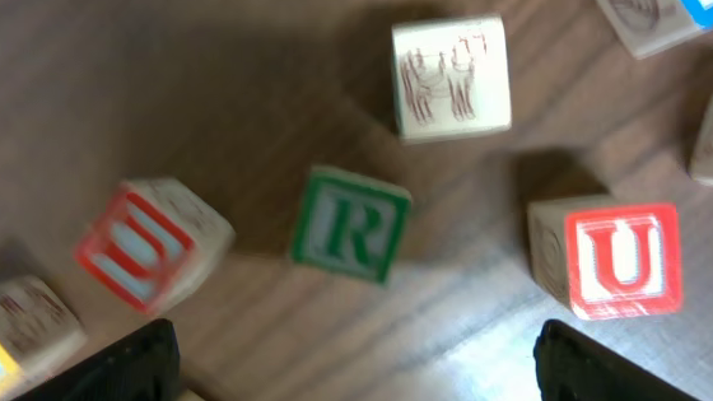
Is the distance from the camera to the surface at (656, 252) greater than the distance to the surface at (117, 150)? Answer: No
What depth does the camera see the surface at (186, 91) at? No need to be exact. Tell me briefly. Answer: Close to 149 mm.
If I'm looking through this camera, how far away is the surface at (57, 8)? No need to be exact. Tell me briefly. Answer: About 150 mm from the camera.
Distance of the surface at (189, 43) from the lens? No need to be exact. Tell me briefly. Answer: Somewhere near 147 mm.
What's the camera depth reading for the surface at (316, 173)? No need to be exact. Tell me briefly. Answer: About 118 mm from the camera.
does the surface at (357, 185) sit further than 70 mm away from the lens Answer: Yes
